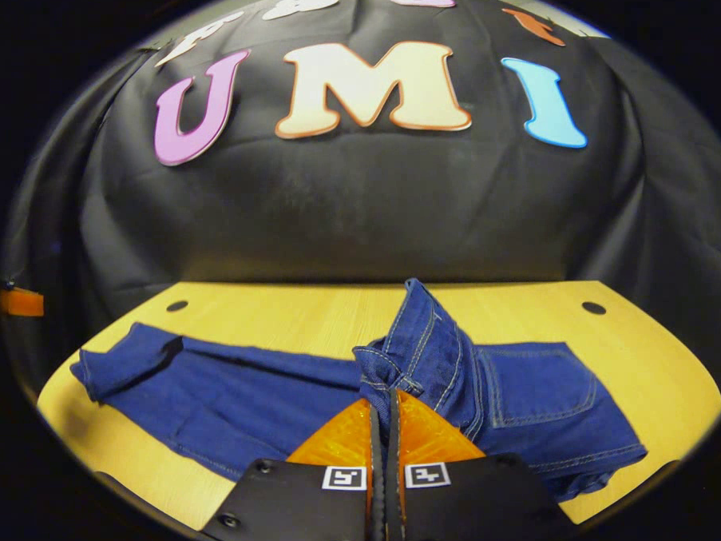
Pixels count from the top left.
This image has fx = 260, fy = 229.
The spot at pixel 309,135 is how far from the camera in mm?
433 mm.

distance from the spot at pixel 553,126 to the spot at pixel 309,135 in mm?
548 mm.

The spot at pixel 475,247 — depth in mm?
498 mm.

